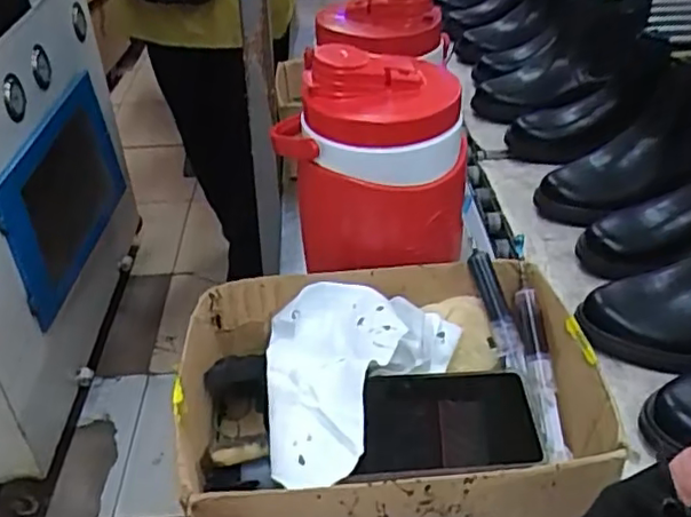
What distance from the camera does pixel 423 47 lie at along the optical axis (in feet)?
2.215

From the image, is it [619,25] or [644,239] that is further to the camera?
[619,25]

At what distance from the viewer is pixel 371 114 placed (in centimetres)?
52.3

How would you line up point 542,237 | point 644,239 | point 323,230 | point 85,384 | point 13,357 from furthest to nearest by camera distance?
point 85,384 > point 13,357 > point 542,237 > point 644,239 > point 323,230

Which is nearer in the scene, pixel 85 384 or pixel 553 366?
pixel 553 366

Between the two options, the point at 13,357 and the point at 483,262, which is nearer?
the point at 483,262

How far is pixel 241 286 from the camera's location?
55.0 centimetres

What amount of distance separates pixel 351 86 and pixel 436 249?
0.148m

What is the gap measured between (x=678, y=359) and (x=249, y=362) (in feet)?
1.273

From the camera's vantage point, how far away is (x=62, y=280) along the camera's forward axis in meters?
1.446

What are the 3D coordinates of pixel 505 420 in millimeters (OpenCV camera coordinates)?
(122, 124, 535)

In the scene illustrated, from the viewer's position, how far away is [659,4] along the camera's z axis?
1.277 meters

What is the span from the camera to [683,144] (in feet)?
2.649

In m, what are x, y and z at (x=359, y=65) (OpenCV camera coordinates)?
(0.011, -0.146, 0.530)

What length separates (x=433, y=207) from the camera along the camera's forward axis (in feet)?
1.799

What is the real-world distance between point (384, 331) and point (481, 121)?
62.8 cm

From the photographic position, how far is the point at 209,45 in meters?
1.306

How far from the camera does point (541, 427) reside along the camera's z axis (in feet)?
1.692

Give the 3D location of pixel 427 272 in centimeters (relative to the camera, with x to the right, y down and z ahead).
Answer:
(6.6, 1.1, 56.3)

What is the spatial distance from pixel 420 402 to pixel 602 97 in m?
0.587

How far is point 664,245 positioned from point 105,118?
1.357 meters

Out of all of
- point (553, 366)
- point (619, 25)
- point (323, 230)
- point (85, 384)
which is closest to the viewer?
point (553, 366)

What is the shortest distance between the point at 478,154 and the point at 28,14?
93.2cm
